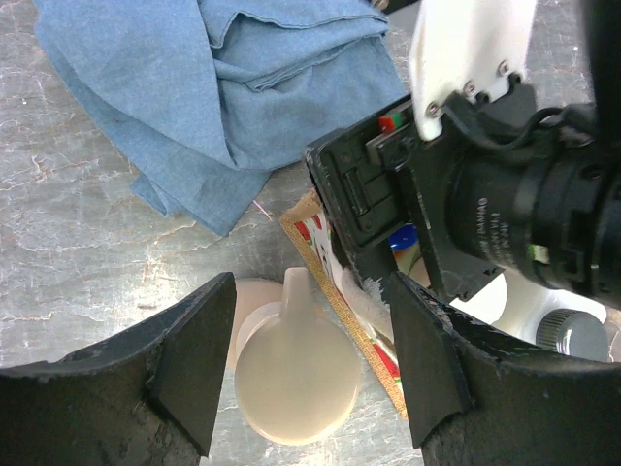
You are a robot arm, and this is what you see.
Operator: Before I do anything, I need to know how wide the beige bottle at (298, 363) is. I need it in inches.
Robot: 1.8 in
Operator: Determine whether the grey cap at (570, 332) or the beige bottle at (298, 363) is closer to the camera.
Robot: The beige bottle
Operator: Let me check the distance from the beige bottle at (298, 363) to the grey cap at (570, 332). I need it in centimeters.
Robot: 15.0 cm
